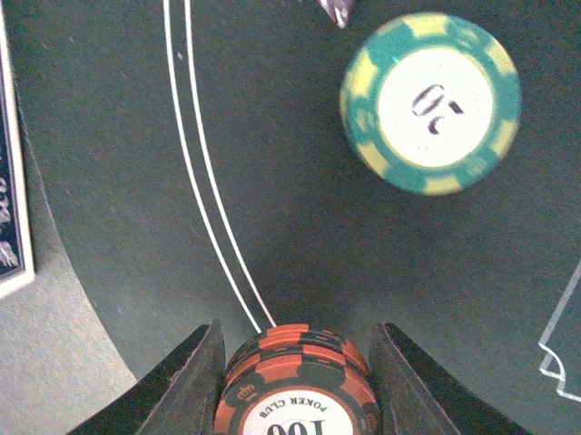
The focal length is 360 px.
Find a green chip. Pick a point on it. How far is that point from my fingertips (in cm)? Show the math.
Where the fingertips would meet: at (297, 342), depth ≈ 9.6 cm
Green chip: at (430, 95), depth ≈ 8.2 cm
Ahead = object depth - fingertip depth = 8.2 - 9.6 = -1.4 cm
Right of the fingertips ≈ 3.1 cm
Down from the fingertips ≈ -6.2 cm
Distance = √(ahead² + right² + down²) = √((-1.4)² + 3.1² + (-6.2)²) = 7.1 cm
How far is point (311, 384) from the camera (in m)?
0.080
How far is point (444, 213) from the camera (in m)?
0.108
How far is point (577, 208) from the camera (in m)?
0.108
